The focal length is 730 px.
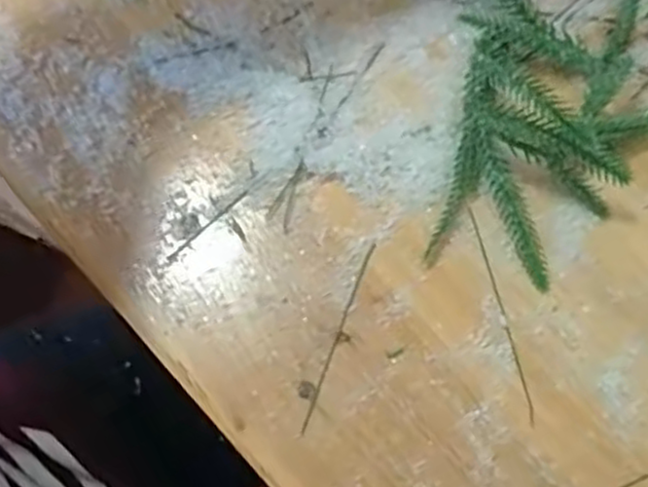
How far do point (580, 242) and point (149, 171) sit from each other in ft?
0.613

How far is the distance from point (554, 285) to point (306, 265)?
0.343ft

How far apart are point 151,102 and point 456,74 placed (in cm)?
13.4

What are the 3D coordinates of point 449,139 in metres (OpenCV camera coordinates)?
(0.054, -0.044, 0.311)

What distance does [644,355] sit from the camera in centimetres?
28.4

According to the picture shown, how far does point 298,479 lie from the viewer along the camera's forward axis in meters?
0.288

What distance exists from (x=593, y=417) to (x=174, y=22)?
0.816 ft

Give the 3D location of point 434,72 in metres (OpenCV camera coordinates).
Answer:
(0.049, -0.075, 0.323)

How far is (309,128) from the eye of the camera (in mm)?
319

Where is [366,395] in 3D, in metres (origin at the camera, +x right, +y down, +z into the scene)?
(0.017, 0.062, 0.292)

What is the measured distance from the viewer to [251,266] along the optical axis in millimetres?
312

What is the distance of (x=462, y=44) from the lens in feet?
1.064

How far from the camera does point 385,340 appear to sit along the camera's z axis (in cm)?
29.7

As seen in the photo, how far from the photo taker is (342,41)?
1.083 ft

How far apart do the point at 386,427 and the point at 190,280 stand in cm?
10.2

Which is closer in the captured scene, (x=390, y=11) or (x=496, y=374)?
(x=496, y=374)

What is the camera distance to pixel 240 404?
0.978 feet

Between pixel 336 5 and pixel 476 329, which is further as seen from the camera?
pixel 336 5

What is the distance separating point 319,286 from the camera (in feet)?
1.005

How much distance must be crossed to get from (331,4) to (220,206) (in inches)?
4.11

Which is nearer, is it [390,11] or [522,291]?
[522,291]
